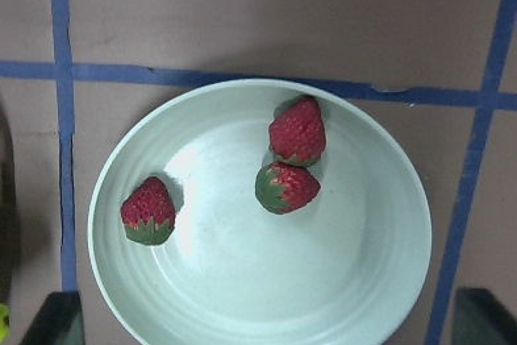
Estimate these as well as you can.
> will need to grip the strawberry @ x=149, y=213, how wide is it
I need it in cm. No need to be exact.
3 cm.
